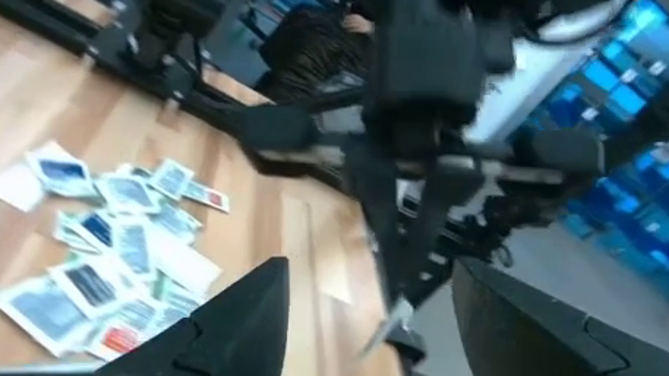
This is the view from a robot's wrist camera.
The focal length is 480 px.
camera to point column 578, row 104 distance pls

427.8 centimetres

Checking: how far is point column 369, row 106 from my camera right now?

24.0 centimetres

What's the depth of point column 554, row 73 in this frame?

399.6 centimetres

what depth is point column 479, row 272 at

9.5 centimetres

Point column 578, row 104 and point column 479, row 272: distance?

477.6 centimetres

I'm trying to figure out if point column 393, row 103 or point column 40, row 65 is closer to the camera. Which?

Point column 393, row 103

